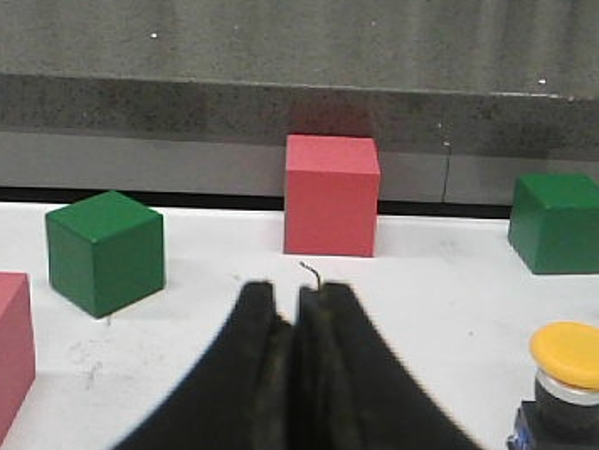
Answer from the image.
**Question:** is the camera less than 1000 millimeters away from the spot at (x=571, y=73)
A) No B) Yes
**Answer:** B

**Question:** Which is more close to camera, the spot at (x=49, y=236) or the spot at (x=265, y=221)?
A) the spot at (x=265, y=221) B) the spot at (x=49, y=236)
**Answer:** B

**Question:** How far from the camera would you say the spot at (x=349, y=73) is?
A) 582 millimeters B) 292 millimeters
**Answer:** A

